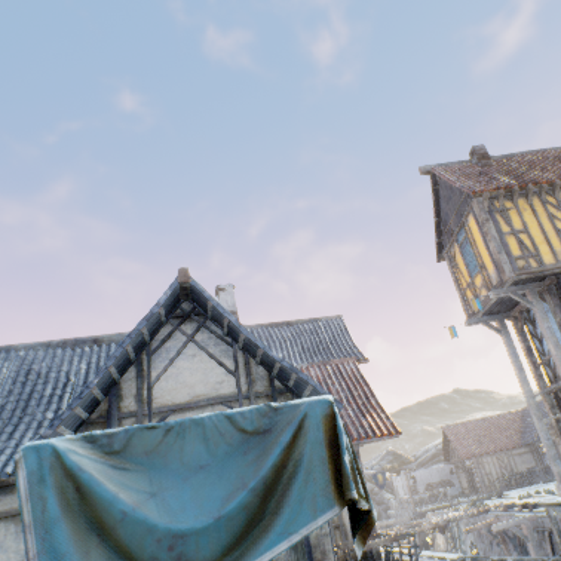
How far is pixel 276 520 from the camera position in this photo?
15.9 ft

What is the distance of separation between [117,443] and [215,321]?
4.60 metres

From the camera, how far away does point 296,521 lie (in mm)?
4856

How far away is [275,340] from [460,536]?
653 inches

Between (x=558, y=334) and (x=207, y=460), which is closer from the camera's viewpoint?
(x=207, y=460)

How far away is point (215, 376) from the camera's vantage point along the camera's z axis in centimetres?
938

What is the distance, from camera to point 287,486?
5.01m

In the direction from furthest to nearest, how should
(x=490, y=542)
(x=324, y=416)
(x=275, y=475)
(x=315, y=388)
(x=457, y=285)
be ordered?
1. (x=490, y=542)
2. (x=457, y=285)
3. (x=315, y=388)
4. (x=324, y=416)
5. (x=275, y=475)

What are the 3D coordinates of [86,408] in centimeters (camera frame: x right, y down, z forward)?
(-322, 215, 857)

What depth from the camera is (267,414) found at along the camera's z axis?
18.2ft

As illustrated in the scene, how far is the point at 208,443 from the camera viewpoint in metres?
5.32

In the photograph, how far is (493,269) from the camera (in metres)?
14.9

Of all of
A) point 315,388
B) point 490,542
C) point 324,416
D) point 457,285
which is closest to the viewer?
point 324,416

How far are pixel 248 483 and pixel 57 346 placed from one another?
8.08 meters

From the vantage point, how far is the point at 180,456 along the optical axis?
17.1 ft

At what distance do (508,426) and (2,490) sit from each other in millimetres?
42958

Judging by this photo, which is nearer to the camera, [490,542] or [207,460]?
[207,460]

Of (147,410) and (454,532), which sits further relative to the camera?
(454,532)

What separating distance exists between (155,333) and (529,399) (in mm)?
13075

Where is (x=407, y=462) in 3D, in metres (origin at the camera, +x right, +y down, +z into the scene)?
(16.85, 23.61, 61.98)

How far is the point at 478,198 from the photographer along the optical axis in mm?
15322

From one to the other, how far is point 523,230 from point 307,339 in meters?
10.8

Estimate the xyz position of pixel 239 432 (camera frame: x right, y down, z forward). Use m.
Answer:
(-0.42, 1.66, 5.41)
